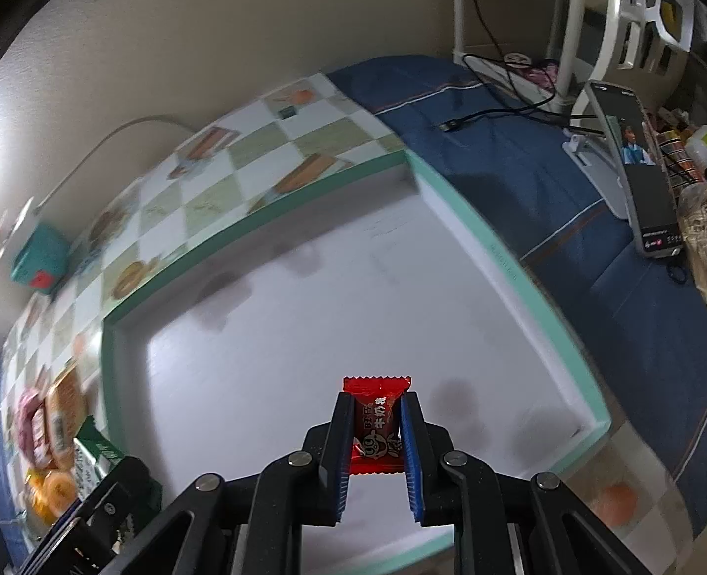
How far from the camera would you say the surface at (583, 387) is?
The surface at (583, 387) sits 12.5 cm from the camera.
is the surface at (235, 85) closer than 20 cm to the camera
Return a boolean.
false
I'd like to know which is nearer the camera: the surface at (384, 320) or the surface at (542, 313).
The surface at (384, 320) and the surface at (542, 313) differ in depth, and the closer of them is the surface at (542, 313).
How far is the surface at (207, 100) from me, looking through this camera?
The surface at (207, 100) has a depth from the camera of 33.3 cm.
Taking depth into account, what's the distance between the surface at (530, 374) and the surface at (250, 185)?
The surface at (250, 185) lies at a distance from the surface at (530, 374) of about 27.9 cm.
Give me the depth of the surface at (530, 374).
The distance from the camera to the surface at (530, 374) is 15.3 cm.
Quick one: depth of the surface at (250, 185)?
Seen from the camera, the surface at (250, 185) lies at a depth of 27.1 cm.
